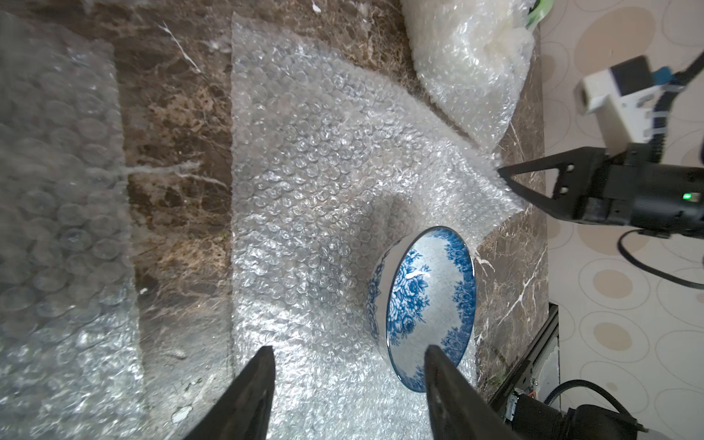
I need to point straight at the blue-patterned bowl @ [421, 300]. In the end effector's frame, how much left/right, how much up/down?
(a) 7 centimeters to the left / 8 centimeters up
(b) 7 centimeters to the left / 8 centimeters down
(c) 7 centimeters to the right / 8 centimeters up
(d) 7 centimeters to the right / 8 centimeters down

d

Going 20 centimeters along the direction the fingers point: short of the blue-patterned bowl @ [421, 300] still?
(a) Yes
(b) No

b

